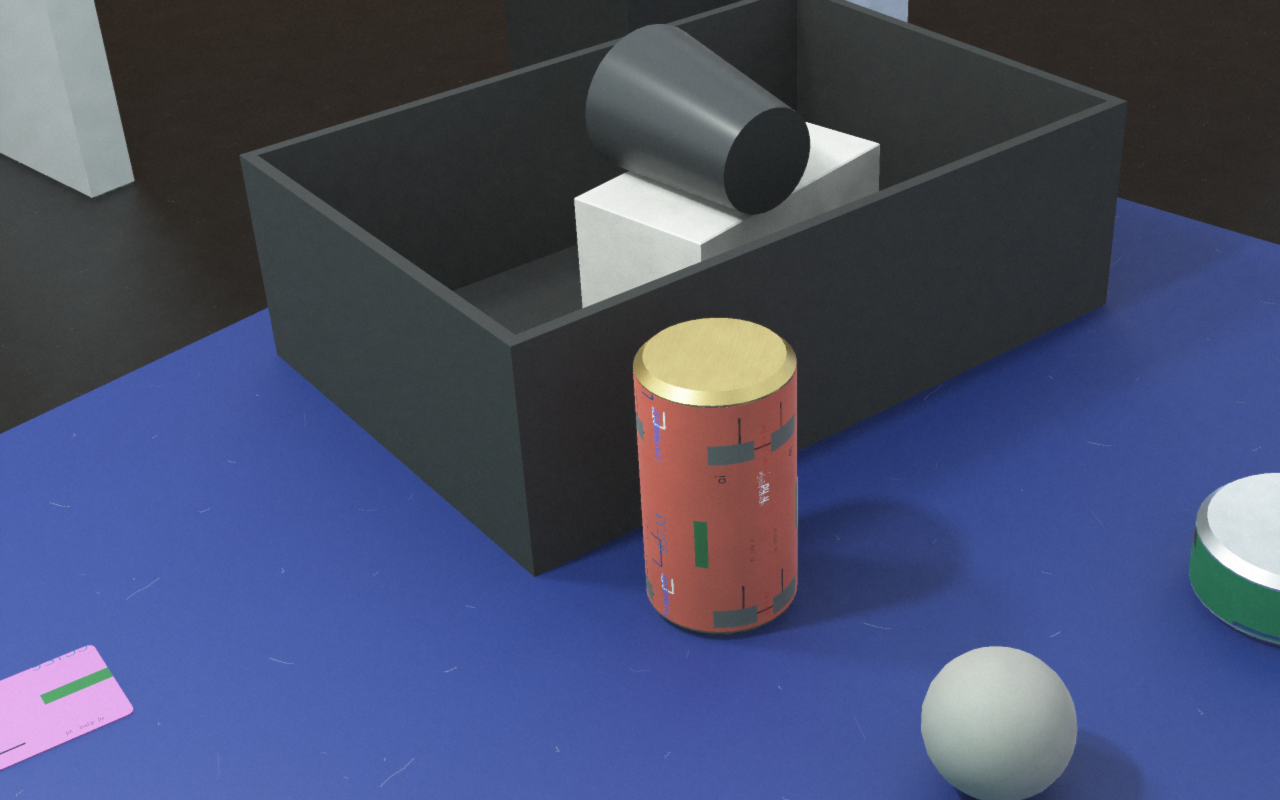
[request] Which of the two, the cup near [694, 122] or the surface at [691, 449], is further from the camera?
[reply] the cup near [694, 122]
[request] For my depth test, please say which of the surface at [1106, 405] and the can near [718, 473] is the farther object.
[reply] the surface at [1106, 405]
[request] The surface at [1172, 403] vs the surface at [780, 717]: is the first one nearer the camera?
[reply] nope
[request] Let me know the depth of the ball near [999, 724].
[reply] 61.1 centimetres
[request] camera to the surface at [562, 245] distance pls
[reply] 103.6 centimetres
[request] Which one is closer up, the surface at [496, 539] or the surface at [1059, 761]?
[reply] the surface at [1059, 761]
